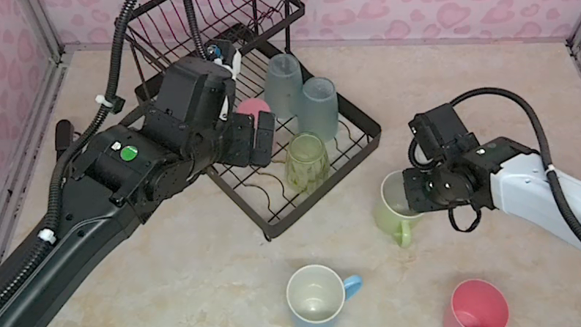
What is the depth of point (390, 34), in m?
1.252
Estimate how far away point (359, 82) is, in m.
1.174
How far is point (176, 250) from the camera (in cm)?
93.4
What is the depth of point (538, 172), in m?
0.598
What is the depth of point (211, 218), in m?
0.967
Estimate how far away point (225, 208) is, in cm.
96.2
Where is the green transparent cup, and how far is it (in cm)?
(308, 158), 91.9 cm
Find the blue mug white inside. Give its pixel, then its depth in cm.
(316, 294), 85.6 cm
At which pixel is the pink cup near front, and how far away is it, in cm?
(477, 313), 84.8 cm
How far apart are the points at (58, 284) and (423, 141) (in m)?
0.482
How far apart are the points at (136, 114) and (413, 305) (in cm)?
57.0
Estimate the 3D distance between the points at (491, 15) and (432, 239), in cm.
54.3
